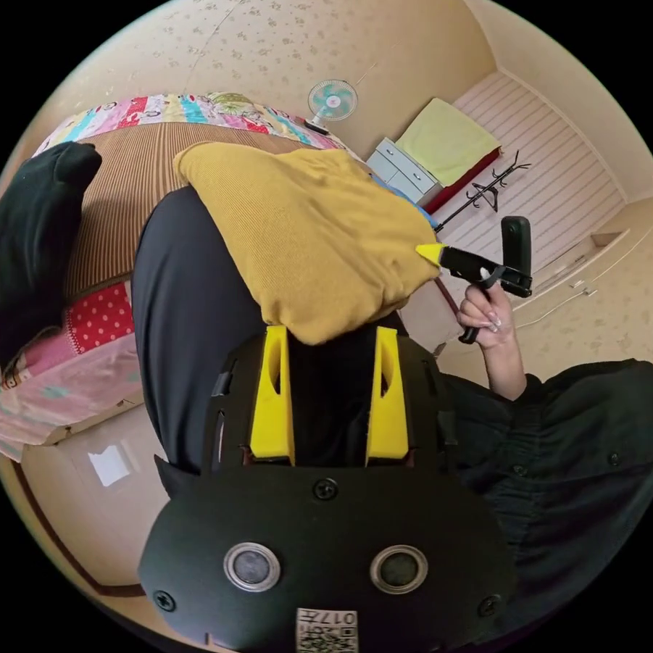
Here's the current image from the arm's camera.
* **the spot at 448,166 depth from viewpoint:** 191.8 centimetres
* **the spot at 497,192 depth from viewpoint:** 181.5 centimetres
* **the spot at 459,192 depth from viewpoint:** 222.8 centimetres
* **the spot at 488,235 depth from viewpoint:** 224.2 centimetres
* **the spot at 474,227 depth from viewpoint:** 233.7 centimetres
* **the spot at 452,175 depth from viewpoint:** 194.4 centimetres
